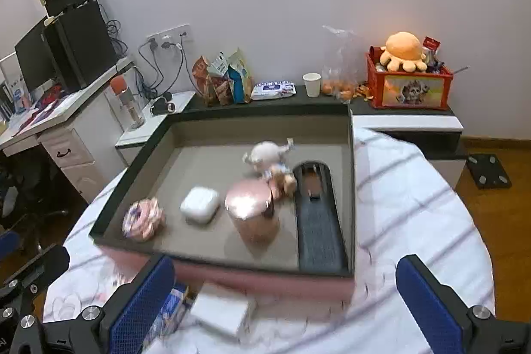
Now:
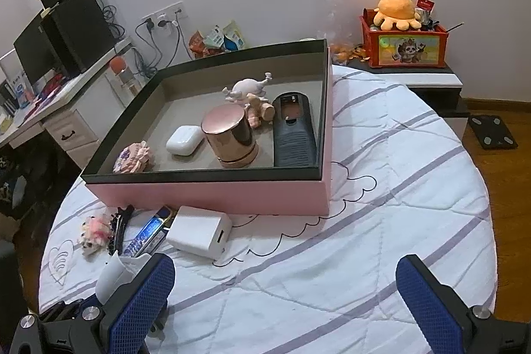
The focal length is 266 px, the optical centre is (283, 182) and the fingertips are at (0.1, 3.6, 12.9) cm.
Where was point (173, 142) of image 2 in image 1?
[188, 207]
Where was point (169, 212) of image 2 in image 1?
[187, 286]
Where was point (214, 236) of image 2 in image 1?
[241, 320]
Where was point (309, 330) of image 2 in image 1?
out of view
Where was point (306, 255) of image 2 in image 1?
[331, 339]
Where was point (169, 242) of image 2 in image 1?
[191, 317]
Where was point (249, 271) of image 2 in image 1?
[276, 353]
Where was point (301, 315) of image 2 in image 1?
out of view
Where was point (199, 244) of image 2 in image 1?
[225, 326]
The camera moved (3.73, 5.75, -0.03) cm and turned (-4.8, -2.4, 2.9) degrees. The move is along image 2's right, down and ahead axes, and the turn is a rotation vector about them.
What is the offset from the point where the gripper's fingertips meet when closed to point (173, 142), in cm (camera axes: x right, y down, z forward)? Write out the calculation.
In image 1: (188, 207)
Lens distortion: too large to triangulate
Depth by eye: about 30.3 cm
Right of the camera: about -13.4 cm
Down from the camera: about -4.8 cm
From the fingertips = (right, down, depth) - fingertips = (-13.4, -4.8, 30.3) - (0.1, 3.6, 12.9) = (-13.5, -8.4, 17.4) cm
Between the fingers? no
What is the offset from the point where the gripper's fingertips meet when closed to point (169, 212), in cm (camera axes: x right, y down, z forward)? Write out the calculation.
In image 1: (187, 286)
Lens distortion: too large to triangulate
Depth by eye: about 24.9 cm
Right of the camera: about -11.5 cm
Down from the camera: about 3.0 cm
From the fingertips = (right, down, depth) - fingertips = (-11.5, 3.0, 24.9) - (0.1, 3.6, 12.9) = (-11.6, -0.6, 12.0) cm
Between the fingers? no
